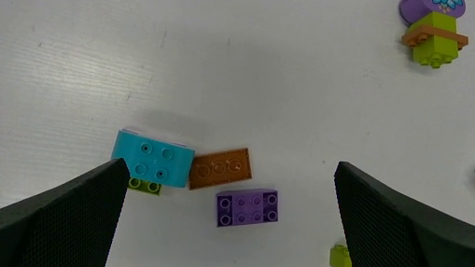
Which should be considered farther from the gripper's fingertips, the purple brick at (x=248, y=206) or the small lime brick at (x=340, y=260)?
small lime brick
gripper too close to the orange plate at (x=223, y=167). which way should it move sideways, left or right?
right
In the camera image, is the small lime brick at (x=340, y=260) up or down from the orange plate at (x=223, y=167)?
down
